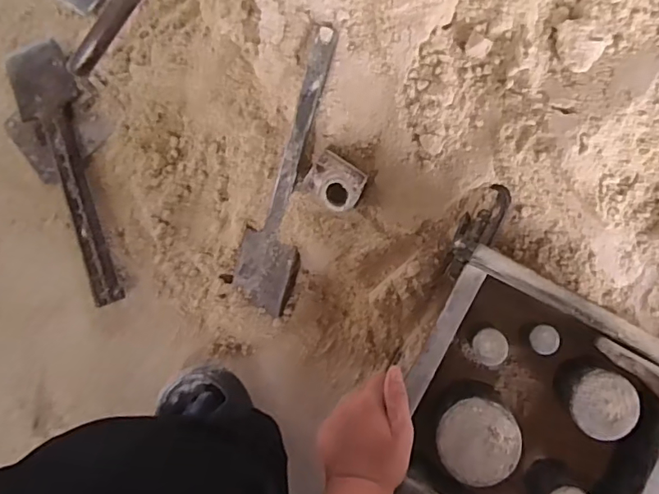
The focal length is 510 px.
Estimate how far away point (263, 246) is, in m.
0.54
